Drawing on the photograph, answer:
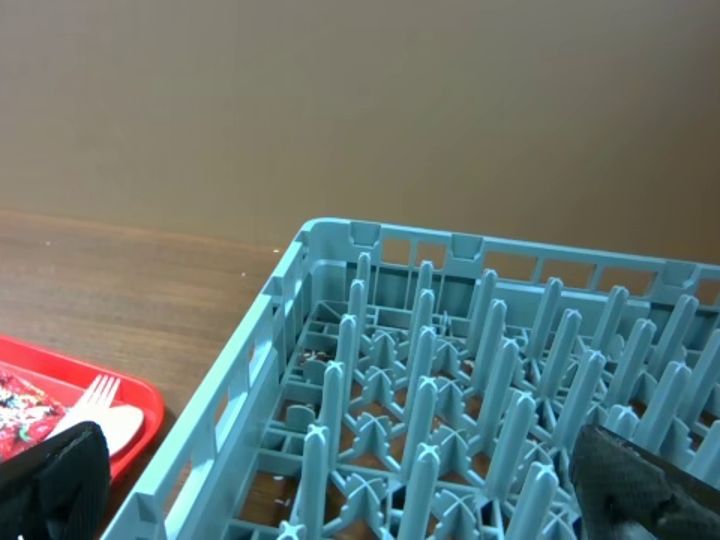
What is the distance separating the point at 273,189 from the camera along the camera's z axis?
61.7 cm

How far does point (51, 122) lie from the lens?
620mm

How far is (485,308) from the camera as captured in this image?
44.5 cm

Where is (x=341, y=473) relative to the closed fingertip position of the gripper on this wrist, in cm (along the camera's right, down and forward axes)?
(-0.8, 9.2, 20.8)

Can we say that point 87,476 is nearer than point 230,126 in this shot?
Yes

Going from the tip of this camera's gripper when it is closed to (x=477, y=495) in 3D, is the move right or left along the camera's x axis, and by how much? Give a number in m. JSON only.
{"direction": "right", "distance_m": 0.077}

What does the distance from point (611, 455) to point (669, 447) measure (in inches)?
13.36

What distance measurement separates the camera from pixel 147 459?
31.0cm

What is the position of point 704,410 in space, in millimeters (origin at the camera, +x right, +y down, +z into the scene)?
(281, 115, 405)

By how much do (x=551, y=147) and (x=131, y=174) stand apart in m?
0.526

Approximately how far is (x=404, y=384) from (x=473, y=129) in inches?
12.35

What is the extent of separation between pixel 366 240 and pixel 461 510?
0.254 meters

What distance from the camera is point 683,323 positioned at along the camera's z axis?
41.9cm

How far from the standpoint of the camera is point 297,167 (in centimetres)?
60.0

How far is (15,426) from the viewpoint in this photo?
1.032 ft

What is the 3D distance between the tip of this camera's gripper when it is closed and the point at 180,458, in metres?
0.135

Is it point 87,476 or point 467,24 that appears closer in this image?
point 87,476

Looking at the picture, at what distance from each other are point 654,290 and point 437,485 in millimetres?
286

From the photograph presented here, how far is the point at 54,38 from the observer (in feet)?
1.883

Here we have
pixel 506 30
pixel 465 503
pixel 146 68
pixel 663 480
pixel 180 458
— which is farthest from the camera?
pixel 146 68

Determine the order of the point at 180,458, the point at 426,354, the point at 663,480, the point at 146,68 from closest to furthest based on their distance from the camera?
the point at 663,480 → the point at 180,458 → the point at 426,354 → the point at 146,68

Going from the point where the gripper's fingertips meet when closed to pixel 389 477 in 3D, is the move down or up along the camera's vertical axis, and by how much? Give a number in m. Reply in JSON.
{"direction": "down", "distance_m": 0.094}

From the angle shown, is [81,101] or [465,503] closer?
[465,503]

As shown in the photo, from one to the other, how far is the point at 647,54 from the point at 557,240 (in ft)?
0.703

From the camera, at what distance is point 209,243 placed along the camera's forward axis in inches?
25.14

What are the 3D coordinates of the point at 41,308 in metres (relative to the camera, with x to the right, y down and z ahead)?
(-0.314, 0.038, 0.462)

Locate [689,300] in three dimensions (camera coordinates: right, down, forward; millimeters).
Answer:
(276, 26, 416)
